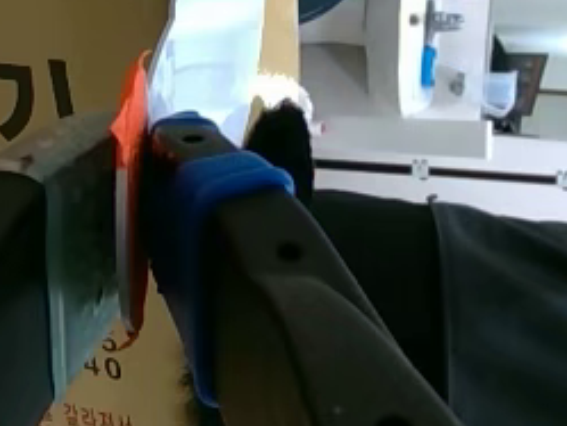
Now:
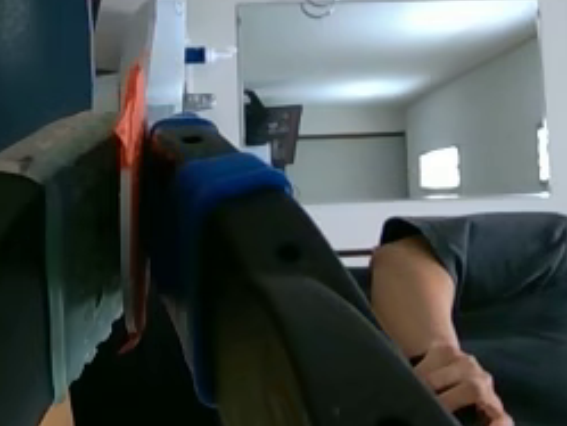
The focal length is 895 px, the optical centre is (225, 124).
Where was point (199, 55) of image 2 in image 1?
out of view
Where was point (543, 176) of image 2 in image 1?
out of view
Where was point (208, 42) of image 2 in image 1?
out of view
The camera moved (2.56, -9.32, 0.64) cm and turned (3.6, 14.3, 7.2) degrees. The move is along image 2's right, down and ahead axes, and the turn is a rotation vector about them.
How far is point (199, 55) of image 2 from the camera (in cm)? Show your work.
In image 1: out of view, so can't triangulate
Estimated depth ≈ 263.7 cm
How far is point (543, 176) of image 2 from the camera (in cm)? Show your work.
In image 1: out of view, so can't triangulate
Estimated depth ≈ 267.6 cm
